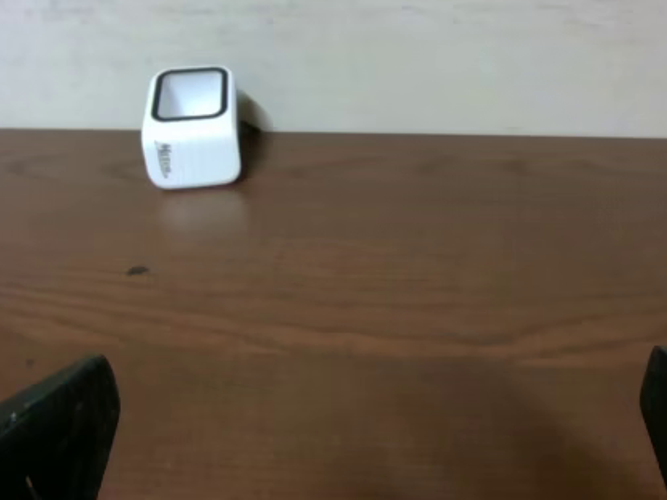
A straight line from the counter at x=507, y=291 to the scanner at x=193, y=126 would be 0.315 metres long.
Out of the counter at x=507, y=291 and the scanner at x=193, y=126, closest to the camera is the counter.
In reality, the scanner at x=193, y=126 is 0.086 metres wide.
